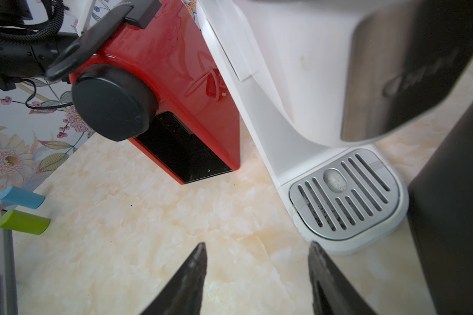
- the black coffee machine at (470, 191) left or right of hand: Right
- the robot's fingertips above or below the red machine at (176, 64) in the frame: Below
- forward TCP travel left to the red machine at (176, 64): 6 inches
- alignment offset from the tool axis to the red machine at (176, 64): 4 inches to the left, 3 inches up
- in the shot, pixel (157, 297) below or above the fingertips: Below
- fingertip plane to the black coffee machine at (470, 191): 1 inch
